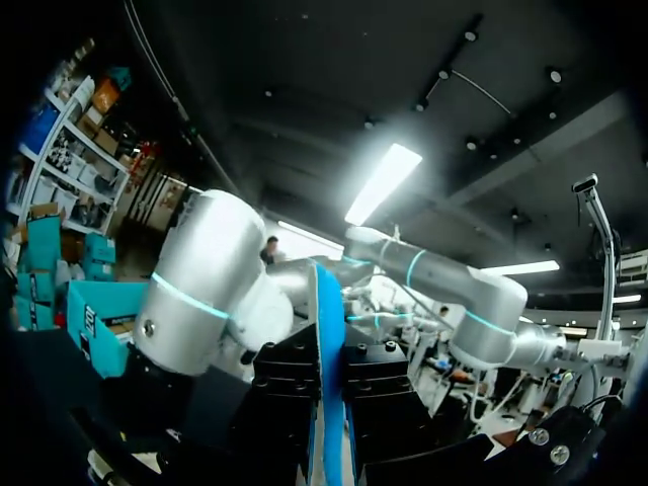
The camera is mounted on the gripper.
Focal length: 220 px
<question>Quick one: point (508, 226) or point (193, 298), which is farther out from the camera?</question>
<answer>Point (508, 226) is more distant.</answer>
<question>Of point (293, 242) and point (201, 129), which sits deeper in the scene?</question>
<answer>Point (293, 242), it's more distant.</answer>
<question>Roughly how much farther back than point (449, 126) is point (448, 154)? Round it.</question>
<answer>Close to 0.3 meters.</answer>
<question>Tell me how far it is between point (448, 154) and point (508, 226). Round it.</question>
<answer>approx 1.7 meters</answer>
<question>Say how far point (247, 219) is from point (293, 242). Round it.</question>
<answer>Just about 4.7 meters.</answer>
